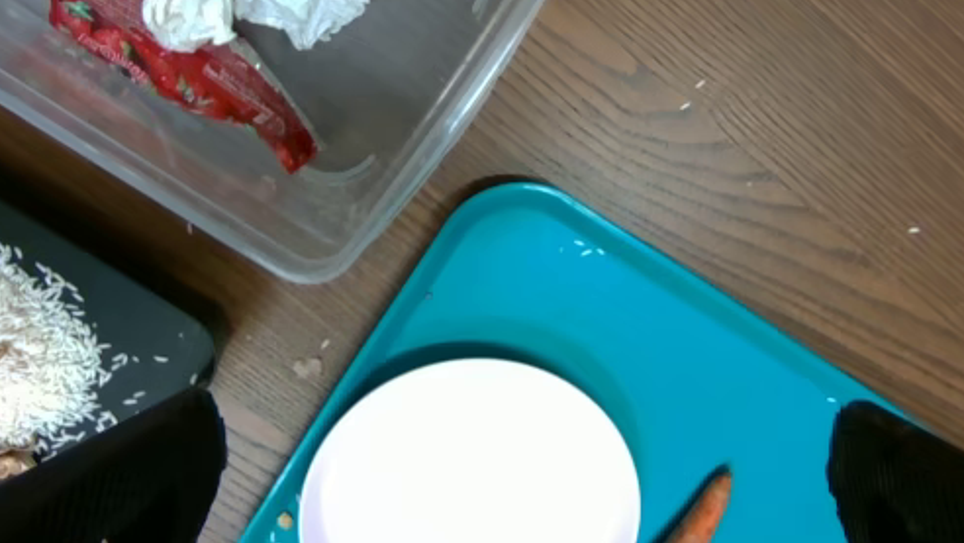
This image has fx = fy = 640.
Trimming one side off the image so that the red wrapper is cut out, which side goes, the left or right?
Left.
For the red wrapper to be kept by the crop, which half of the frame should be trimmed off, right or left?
Right.
